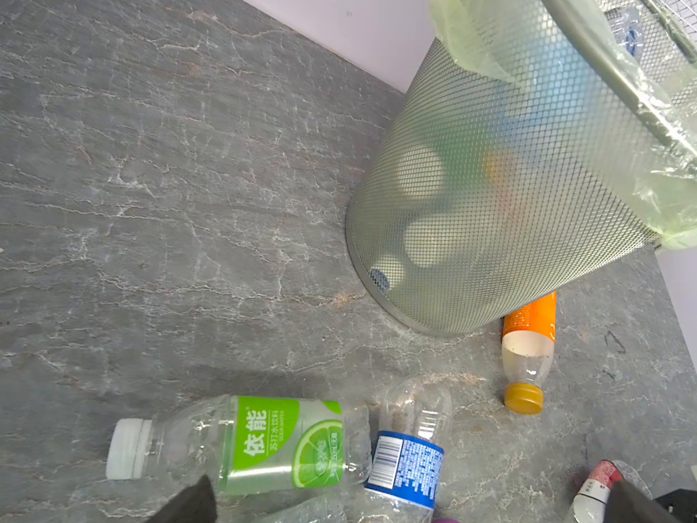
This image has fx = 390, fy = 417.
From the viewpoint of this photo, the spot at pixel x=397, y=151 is 13.7 inches away.
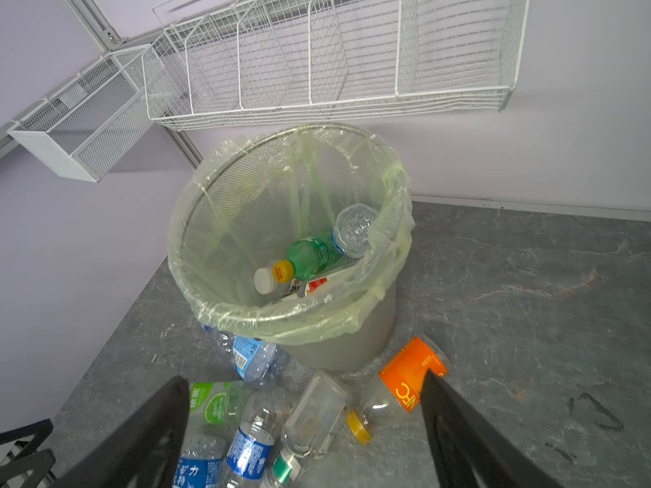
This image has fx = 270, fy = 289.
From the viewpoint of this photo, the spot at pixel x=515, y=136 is 18.5 inches away.
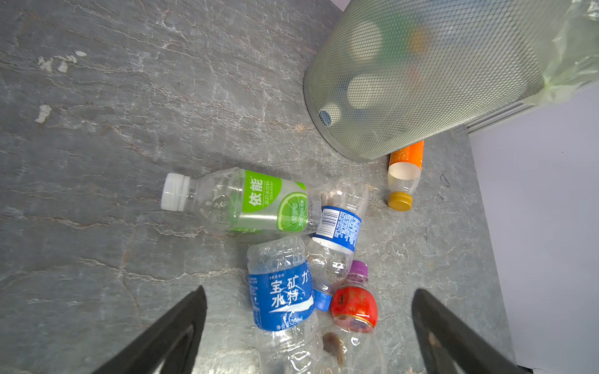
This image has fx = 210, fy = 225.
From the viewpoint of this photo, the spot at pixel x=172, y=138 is 9.3 inches away.
